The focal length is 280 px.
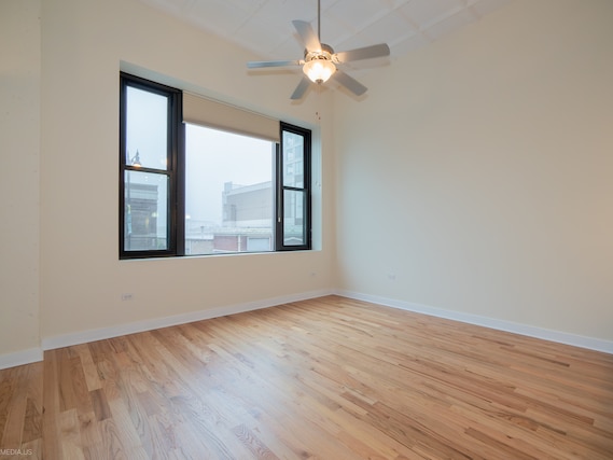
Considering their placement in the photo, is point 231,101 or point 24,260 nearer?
point 24,260

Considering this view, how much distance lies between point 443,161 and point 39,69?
4385 mm

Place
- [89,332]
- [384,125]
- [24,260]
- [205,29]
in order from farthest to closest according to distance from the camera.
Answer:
[384,125] > [205,29] > [89,332] > [24,260]

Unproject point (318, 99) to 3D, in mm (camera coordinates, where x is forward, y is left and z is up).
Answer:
(5026, -223, 2306)

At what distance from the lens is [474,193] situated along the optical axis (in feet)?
11.4

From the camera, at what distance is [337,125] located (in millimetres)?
5160

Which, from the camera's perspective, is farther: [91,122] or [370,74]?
[370,74]

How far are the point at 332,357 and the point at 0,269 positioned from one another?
287cm

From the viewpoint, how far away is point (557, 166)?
2.87m

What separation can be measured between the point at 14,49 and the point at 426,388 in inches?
171

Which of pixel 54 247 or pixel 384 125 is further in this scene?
pixel 384 125

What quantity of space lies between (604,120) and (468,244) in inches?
69.1

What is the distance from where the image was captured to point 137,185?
3536 mm

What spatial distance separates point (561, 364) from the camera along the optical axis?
2.37 m

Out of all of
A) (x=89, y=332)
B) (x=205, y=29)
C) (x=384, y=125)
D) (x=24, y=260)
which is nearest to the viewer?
(x=24, y=260)

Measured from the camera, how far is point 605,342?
2.61 m

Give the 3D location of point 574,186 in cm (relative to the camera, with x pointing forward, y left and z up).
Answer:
(277, -276, 44)

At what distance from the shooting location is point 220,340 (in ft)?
9.87

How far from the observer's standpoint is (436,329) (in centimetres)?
330

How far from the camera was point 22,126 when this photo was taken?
8.37 feet

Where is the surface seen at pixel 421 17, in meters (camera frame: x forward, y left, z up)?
(3.41, -1.42, 2.60)

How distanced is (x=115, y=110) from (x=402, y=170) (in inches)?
144

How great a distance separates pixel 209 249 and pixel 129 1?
3.00 meters
